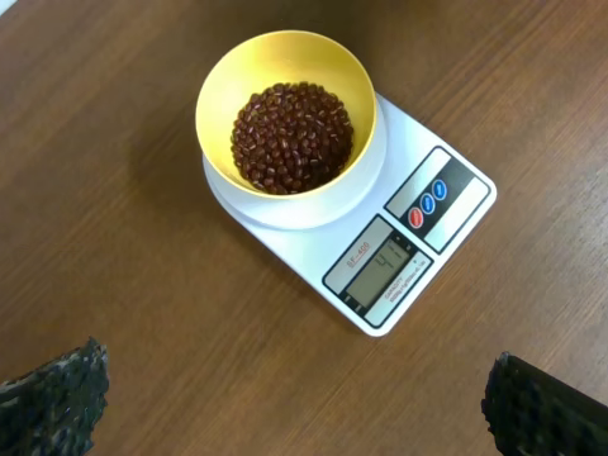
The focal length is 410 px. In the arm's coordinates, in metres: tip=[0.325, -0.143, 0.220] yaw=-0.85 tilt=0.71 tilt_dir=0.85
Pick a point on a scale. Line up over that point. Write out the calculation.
Scale: pixel (369, 241)
Where the gripper would land: (334, 345)
Offset right in the picture ≈ 0.028 m
Offset up in the picture ≈ 0.077 m
Picture right, in the arm's axes = (cos(yaw), sin(yaw)) = (cos(-0.85), sin(-0.85)) = (0.660, -0.751)
Picture up, in the arm's axes = (-sin(yaw), cos(yaw)) = (0.751, 0.660)
Move = offset right · picture right + offset up · picture up = 0.028 · (0.660, -0.751) + 0.077 · (0.751, 0.660) = (0.076, 0.030) m
Goal = tip + move = (0.325, -0.143) + (0.076, 0.030) = (0.401, -0.113) m
Distance to move = √(0.076² + 0.030²) = 0.082 m
Lined up already (within 0.02 m)? 0.082 ≥ 0.02, so no
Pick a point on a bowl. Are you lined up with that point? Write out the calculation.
Bowl: pixel (290, 56)
Where the gripper would land: (334, 345)
Offset right in the picture ≈ -0.027 m
Offset up in the picture ≈ 0.204 m
Picture right, in the arm's axes = (cos(yaw), sin(yaw)) = (cos(-0.85), sin(-0.85)) = (0.660, -0.751)
Picture up, in the arm's axes = (-sin(yaw), cos(yaw)) = (0.751, 0.660)
Move = offset right · picture right + offset up · picture up = -0.027 · (0.660, -0.751) + 0.204 · (0.751, 0.660) = (0.135, 0.155) m
Goal = tip + move = (0.325, -0.143) + (0.135, 0.155) = (0.460, 0.012) m
Distance to move = √(0.135² + 0.155²) = 0.206 m
Lined up (within 0.02 m)? 0.206 ≥ 0.02, so no
